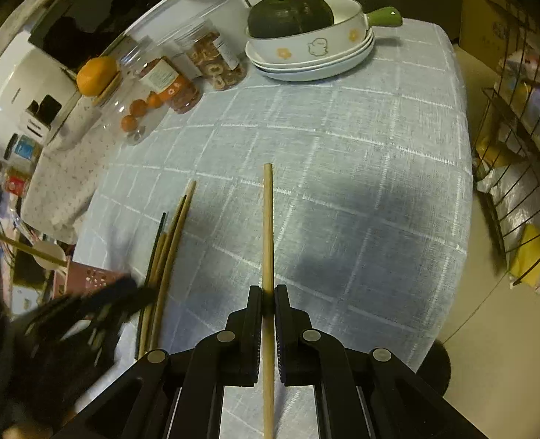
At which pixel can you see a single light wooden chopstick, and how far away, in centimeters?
[268, 229], 13.4 centimeters

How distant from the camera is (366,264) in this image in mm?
159

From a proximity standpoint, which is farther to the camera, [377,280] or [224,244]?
[224,244]

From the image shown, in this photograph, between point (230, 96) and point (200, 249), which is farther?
point (230, 96)

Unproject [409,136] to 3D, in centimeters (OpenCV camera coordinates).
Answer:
(12.9, -8.0, 17.2)

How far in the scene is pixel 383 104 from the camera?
192mm

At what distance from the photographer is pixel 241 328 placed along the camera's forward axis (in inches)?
3.31

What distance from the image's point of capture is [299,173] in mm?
205

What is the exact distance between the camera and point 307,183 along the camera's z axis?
0.20m

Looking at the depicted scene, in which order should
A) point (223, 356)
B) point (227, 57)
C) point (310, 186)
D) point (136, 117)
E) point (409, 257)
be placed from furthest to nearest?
1. point (136, 117)
2. point (227, 57)
3. point (310, 186)
4. point (409, 257)
5. point (223, 356)

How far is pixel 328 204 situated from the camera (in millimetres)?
186

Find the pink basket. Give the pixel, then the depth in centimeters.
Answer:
(91, 277), 20.3 centimeters

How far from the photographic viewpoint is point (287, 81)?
0.26m

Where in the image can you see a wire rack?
(518, 167)

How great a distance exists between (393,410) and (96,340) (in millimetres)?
136

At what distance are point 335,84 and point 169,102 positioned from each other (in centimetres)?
24.9

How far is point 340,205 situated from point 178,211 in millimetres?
178

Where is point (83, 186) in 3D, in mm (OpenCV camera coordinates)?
(-604, -121, 548)

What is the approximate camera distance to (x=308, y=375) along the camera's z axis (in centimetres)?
6.3

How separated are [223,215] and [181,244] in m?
0.06

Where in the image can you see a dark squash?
(290, 12)
